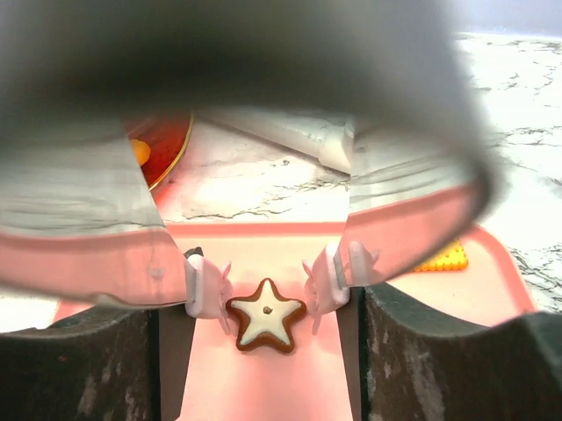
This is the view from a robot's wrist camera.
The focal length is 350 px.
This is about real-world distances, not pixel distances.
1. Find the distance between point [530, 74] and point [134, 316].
0.506 metres
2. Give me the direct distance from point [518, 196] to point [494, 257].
0.077 metres
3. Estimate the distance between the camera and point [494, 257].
0.246 metres
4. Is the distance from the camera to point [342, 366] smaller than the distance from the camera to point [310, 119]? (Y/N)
Y
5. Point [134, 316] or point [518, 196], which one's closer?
Point [134, 316]
